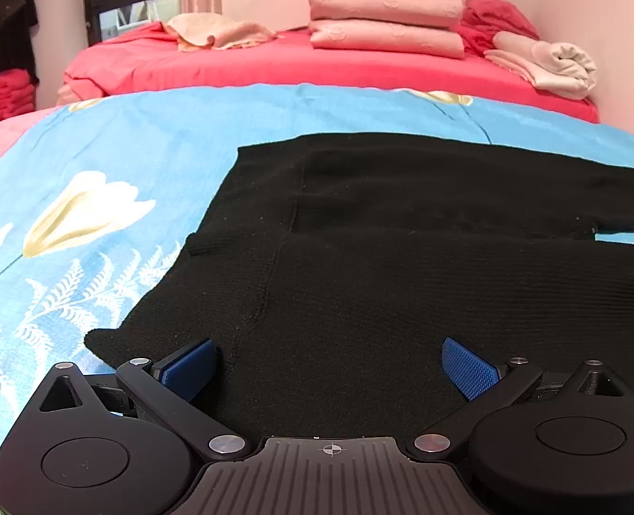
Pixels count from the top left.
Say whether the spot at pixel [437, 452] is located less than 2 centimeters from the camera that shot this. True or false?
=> false
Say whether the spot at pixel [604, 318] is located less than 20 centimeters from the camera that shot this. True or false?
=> true
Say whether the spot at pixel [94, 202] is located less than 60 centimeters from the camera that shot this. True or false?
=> true
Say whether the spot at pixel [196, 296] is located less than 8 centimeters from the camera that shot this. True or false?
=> false
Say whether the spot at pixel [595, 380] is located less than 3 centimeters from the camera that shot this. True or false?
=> false
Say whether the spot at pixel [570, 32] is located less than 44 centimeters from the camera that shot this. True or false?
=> false
